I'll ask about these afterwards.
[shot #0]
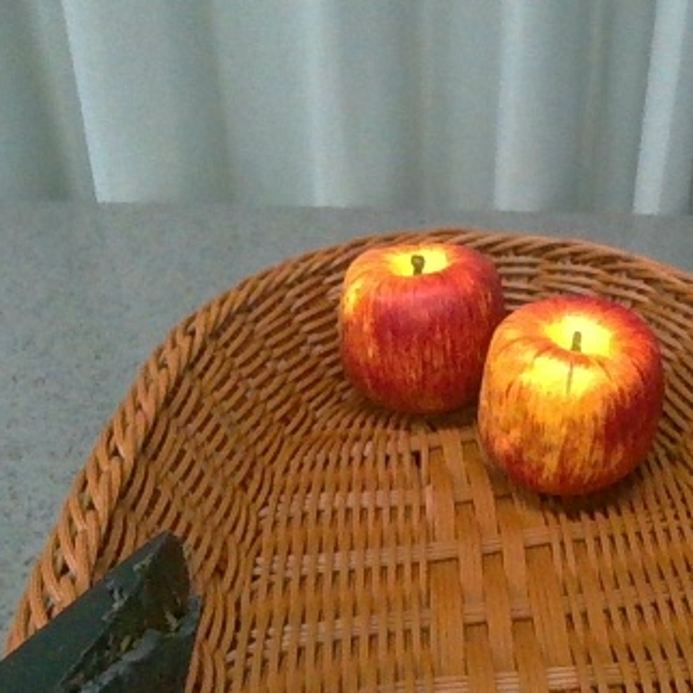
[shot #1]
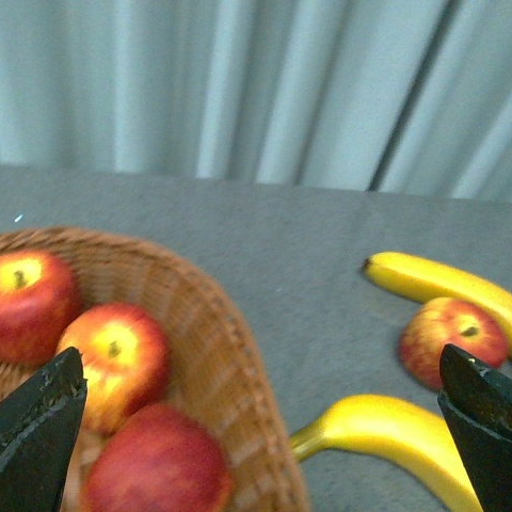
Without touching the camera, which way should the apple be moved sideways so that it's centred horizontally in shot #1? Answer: right
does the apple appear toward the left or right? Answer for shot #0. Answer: right
